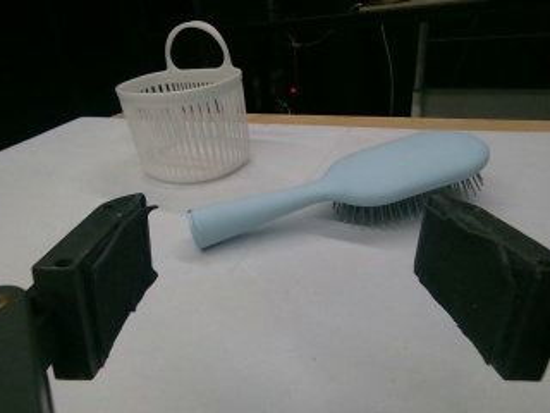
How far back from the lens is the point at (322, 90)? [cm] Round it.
Approx. 183 cm.
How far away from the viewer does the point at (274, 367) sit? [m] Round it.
Approx. 0.18 m.
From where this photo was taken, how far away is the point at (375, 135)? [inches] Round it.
Approx. 17 in.
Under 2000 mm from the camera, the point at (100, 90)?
Yes.
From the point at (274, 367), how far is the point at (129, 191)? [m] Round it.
Approx. 0.26 m.
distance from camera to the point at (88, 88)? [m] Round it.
Approx. 0.99 m.
